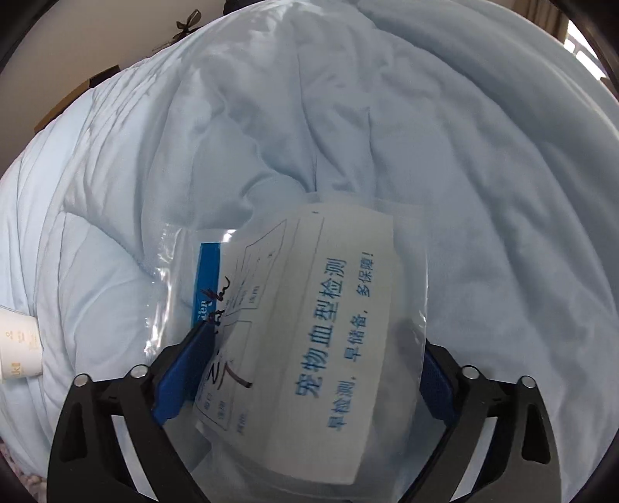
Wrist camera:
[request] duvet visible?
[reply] yes
